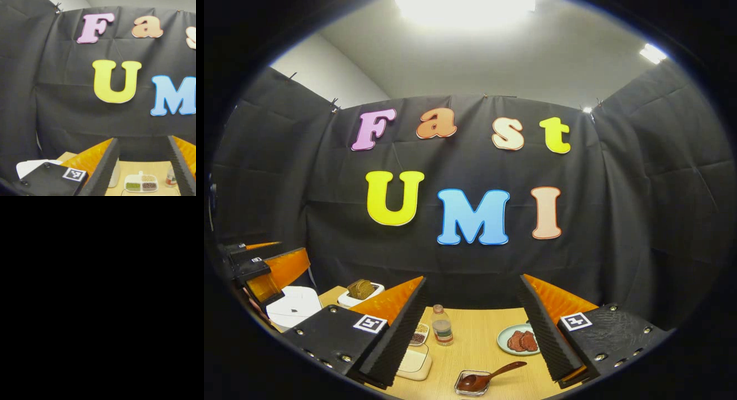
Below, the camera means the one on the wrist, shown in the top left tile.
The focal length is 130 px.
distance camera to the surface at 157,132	0.860 m
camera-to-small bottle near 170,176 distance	0.426 m
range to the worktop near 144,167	0.714 m
